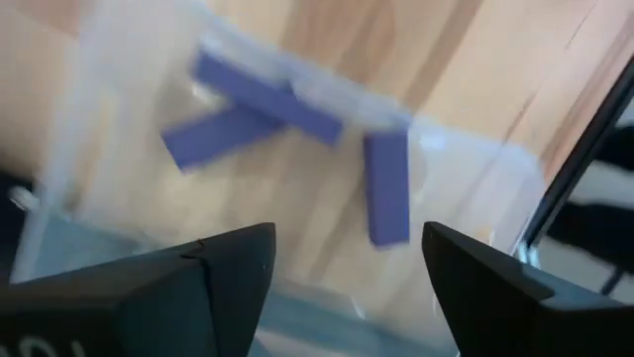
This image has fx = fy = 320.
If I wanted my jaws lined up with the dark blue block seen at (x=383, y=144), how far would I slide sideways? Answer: 29 mm right
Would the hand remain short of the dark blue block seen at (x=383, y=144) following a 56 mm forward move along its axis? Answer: yes
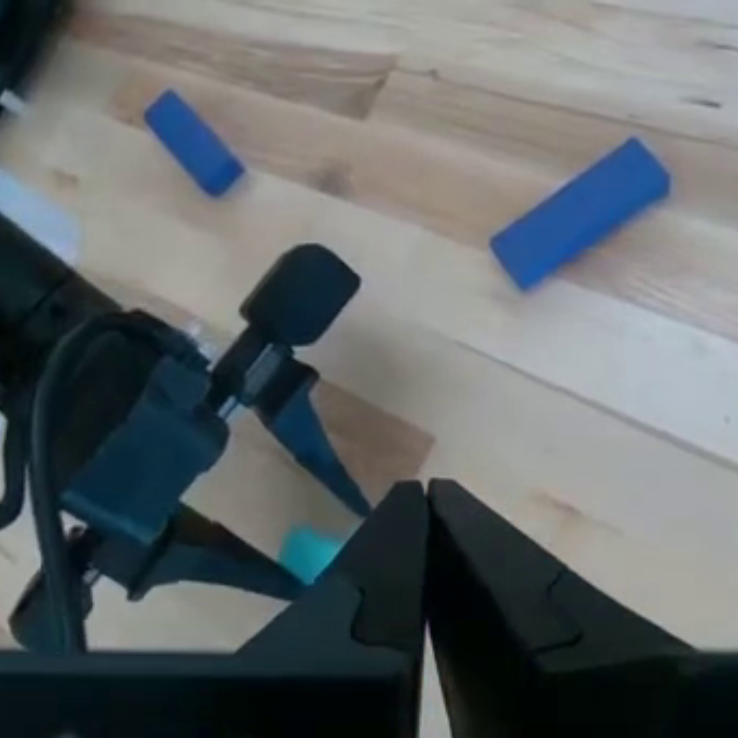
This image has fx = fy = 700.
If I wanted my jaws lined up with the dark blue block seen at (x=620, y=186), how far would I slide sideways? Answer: 100 mm right
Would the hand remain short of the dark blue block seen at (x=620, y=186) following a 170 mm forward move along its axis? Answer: yes
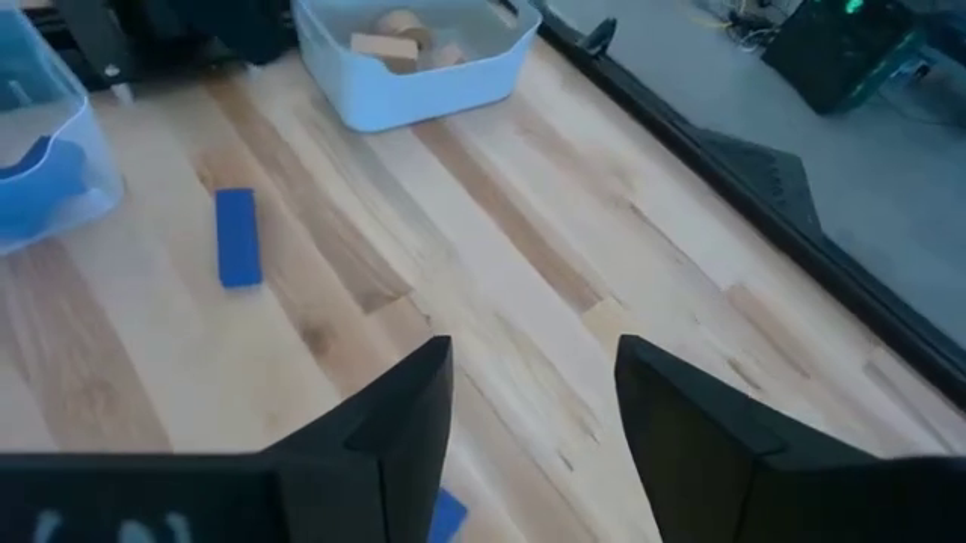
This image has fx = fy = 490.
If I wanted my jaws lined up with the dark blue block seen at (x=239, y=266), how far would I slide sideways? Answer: 175 mm left
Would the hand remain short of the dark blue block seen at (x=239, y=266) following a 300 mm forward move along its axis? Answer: no
